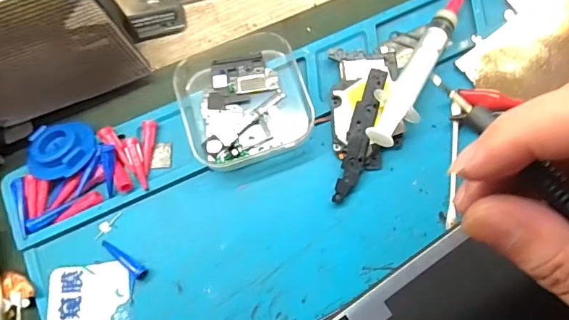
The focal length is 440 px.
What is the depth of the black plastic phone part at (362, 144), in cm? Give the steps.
Opposite edges: (375, 68), (341, 203)
Actual size ~ 7.1 cm
Size in the image = sqrt((375 - 341)**2 + (203 - 68)**2) = 139 px
Distance from the camera = focal length * actual size / size in the image = 440 * 7.1 / 139 = 22.5 cm
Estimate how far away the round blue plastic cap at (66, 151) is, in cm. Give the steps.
Opposite edges: (27, 151), (97, 151)
Actual size ~ 3.5 cm
Size in the image = 97 - 27 = 70 px
Distance from the camera = focal length * actual size / size in the image = 440 * 3.5 / 70 = 22.0 cm
